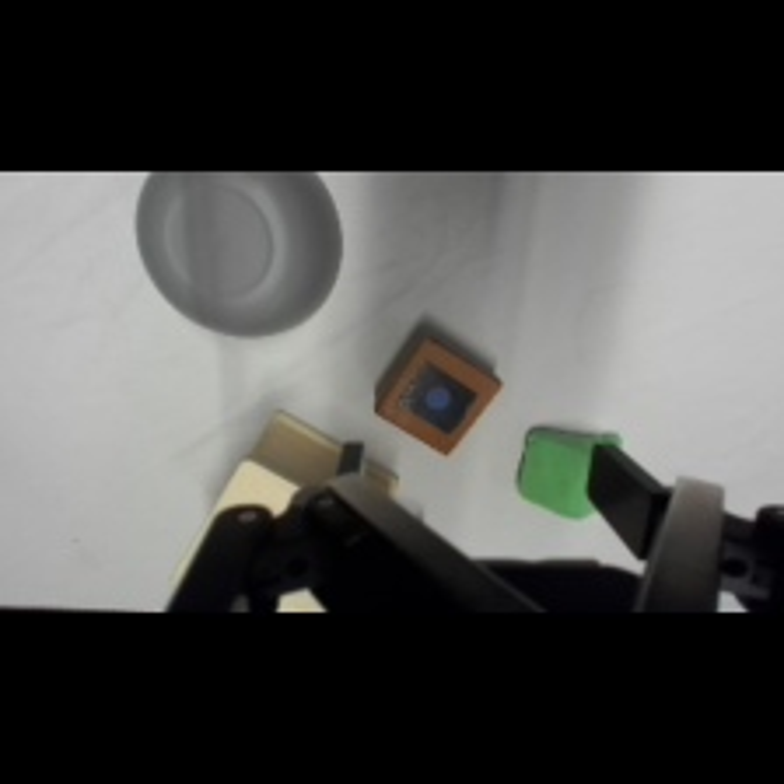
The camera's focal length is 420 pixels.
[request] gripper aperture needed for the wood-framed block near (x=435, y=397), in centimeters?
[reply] 8.8 cm.
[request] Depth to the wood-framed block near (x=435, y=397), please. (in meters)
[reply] 0.398 m.
